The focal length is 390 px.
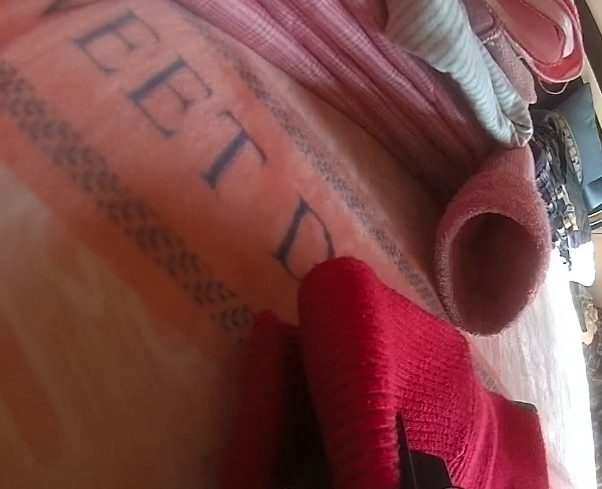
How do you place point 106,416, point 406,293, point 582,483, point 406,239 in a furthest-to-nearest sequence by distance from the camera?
point 582,483 → point 406,239 → point 406,293 → point 106,416

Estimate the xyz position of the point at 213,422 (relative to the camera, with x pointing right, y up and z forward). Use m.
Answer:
(-0.029, -0.053, 0.107)

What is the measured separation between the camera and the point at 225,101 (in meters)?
0.166

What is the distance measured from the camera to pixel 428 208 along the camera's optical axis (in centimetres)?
30.7

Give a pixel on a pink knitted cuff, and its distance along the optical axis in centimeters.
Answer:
(492, 268), 24.6 centimeters

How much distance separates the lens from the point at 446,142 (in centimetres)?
27.2

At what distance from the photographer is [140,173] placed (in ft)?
0.398

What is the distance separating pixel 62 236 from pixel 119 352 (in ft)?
0.120

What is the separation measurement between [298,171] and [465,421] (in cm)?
14.2

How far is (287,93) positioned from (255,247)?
107 millimetres

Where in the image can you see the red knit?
[398,400]

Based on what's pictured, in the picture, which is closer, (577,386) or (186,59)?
(186,59)

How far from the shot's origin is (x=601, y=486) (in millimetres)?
1529

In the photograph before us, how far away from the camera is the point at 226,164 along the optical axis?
0.502 ft

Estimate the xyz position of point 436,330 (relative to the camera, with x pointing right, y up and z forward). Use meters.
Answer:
(0.057, -0.036, 0.152)

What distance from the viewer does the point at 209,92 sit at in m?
0.160

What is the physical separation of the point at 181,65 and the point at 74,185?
80 millimetres

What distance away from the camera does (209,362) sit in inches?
4.55

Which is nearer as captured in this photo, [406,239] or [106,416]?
[106,416]
